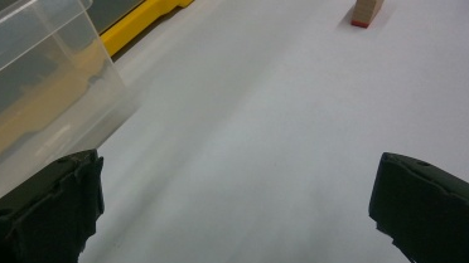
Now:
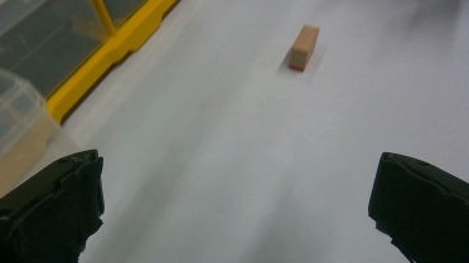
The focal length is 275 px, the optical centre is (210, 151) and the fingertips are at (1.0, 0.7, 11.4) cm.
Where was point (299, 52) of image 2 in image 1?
[364, 7]
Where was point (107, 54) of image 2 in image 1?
[156, 3]
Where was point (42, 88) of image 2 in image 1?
[94, 24]
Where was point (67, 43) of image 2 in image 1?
out of view
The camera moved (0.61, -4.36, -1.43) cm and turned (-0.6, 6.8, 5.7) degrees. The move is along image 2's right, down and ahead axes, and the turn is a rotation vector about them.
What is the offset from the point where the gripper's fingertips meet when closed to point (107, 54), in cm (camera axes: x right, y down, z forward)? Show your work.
Same point in image 1: (156, 3)
Lens distortion: small
With the camera's turn undone = (156, 3) rotated by (0.6, -6.8, -5.7) degrees = (105, 2)
Disparity in y = 2 - 54 = -52 px
Pixels from centre = 2 - 151 = -149 px
Depth = (focal length × move down - pixels from centre × move ahead) / disparity = (275 × (-4.36) - (-149) × (-1.43)) / (-52) = (-1199 - 213.07) / (-52) = -1412.07 / (-52) = 27.2 cm
Right of the camera = (x - centre x) × depth / focal length = (107 - 210) × 27.2 / 275 = -10.2 cm
Down from the camera = (y - centre y) × depth / focal length = (54 - 151) × 27.2 / 275 = -9.6 cm
Offset = (right, down, depth) - fingertips = (-10.2, -9.6, 27.2) - (1.0, 0.7, 11.4) = (-11.2, -10.3, 15.8) cm
Between the fingers? no
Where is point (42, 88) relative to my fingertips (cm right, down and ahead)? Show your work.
Same point in image 1: (94, 24)
Lens distortion: small
With the camera's turn undone = (94, 24) rotated by (0.6, -6.8, -5.7) degrees = (39, 27)
Disparity in y = 27 - 88 = -61 px
Pixels from centre = 27 - 151 = -124 px
Depth = (focal length × move down - pixels from centre × move ahead) / disparity = (275 × (-4.36) - (-124) × (-1.43)) / (-61) = (-1199 - 177.32) / (-61) = -1376.32 / (-61) = 22.6 cm
Right of the camera ≈ -14.0 cm
Down from the camera ≈ -5.2 cm
Offset = (right, down, depth) - fingertips = (-14.0, -5.2, 22.6) - (1.0, 0.7, 11.4) = (-15.0, -5.9, 11.2) cm
Between the fingers? no
